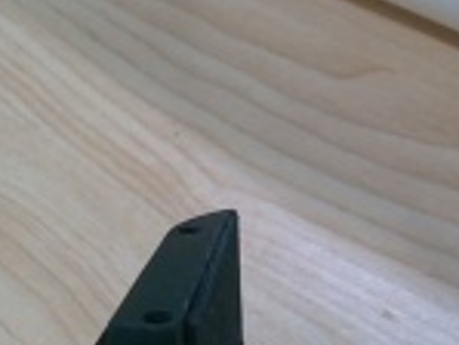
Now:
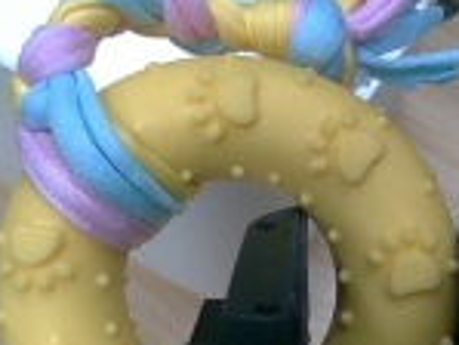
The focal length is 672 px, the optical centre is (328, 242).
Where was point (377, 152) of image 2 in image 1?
moved
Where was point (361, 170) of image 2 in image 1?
moved
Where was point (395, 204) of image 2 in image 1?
moved
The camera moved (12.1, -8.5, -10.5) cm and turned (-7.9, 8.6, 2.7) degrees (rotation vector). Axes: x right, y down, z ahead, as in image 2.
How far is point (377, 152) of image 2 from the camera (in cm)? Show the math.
Match in image 1: it moved, so can't triangulate
Depth ≈ 9.2 cm
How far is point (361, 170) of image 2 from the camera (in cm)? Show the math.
Match in image 1: it moved, so can't triangulate
Depth ≈ 9.2 cm
